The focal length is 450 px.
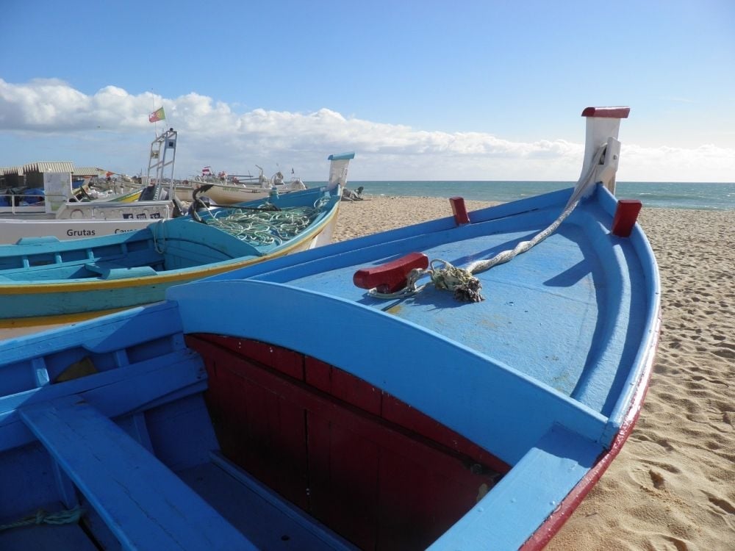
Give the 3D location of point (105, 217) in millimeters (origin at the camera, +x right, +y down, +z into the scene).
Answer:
(-5351, -1178, 9180)

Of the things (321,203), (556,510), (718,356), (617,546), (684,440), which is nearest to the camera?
(556,510)

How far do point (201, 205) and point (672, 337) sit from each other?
661 centimetres

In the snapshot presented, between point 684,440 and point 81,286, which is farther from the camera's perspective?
point 81,286

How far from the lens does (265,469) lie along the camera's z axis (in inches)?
97.7

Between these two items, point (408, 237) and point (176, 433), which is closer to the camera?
point (176, 433)

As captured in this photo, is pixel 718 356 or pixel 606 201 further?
pixel 718 356

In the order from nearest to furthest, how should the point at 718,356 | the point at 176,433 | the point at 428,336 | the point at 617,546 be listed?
the point at 428,336
the point at 617,546
the point at 176,433
the point at 718,356

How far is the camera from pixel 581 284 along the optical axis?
2217mm

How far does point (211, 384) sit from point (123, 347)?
0.52 meters

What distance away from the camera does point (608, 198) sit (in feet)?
10.5

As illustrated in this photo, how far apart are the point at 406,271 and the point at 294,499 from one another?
1335 millimetres

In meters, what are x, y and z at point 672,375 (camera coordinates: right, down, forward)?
(2.82, 0.92, 4.15)

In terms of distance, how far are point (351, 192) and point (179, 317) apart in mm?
31867

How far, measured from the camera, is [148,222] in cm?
831

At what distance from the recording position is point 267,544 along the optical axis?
2121mm

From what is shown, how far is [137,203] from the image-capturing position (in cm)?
922

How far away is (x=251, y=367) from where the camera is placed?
7.44 ft

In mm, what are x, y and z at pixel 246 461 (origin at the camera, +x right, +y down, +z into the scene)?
(-697, 1070, 2592)

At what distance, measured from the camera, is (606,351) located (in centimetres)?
157

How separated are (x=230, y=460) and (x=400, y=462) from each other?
137cm

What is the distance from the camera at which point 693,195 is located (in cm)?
4625

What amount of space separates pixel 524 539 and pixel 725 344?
17.0ft
